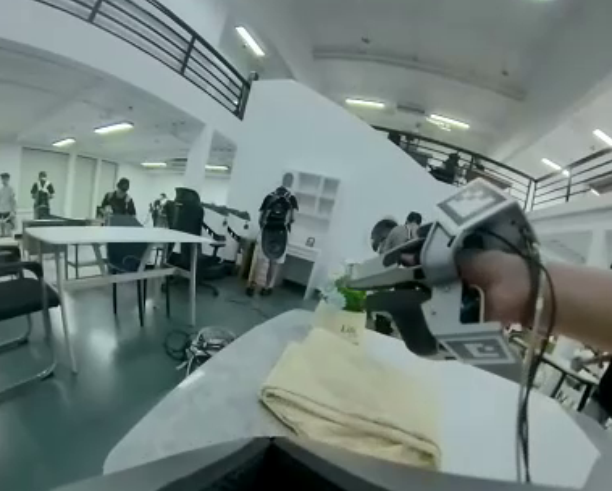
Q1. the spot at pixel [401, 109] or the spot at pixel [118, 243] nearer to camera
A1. spot at pixel [118, 243]

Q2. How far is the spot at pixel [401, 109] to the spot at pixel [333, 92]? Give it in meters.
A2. 2.20

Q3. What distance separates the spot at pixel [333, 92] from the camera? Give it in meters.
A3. 8.06

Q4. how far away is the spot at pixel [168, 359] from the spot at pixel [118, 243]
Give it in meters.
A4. 1.10

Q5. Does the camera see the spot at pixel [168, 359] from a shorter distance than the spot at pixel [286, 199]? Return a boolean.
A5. True

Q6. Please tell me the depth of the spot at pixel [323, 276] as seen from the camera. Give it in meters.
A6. 4.13

